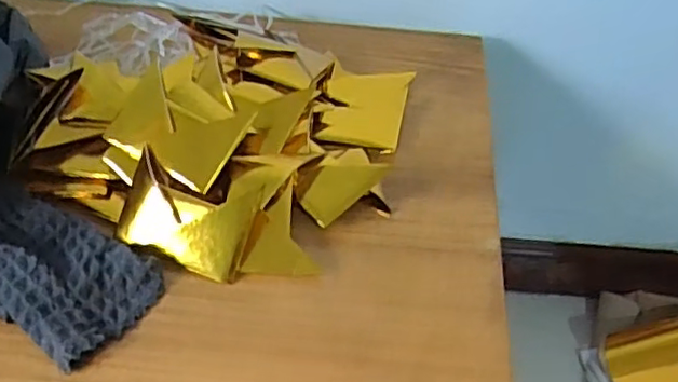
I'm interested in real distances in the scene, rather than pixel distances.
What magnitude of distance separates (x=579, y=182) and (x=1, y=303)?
0.725 m

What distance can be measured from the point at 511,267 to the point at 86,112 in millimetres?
719

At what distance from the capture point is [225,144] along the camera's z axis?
513mm

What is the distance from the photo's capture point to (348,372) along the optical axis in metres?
0.441

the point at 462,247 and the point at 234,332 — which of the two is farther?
the point at 462,247

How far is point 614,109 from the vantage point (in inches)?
35.04

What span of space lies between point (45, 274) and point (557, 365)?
751mm

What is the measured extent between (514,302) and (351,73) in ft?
1.896

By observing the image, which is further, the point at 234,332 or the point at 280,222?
the point at 280,222

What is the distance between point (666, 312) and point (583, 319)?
0.121m

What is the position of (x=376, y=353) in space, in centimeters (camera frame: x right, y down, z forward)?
(2.4, 10.7, 45.3)

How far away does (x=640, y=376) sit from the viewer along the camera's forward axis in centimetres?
98.6

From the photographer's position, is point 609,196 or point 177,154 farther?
point 609,196

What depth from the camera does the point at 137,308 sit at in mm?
468

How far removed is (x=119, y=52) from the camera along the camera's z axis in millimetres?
661

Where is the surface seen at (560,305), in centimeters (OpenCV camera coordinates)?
(33.8, 17.5, 104.9)

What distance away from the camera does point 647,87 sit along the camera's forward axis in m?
0.876

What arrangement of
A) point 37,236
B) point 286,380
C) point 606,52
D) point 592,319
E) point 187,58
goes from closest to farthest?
point 286,380 → point 37,236 → point 187,58 → point 606,52 → point 592,319

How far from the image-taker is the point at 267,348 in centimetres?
45.2

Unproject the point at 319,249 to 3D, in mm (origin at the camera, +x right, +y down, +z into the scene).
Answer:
(-15, 43, 509)

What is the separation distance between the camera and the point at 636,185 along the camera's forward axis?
0.923 metres

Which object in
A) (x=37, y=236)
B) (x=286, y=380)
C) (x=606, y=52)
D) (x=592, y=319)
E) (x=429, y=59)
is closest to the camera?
(x=286, y=380)
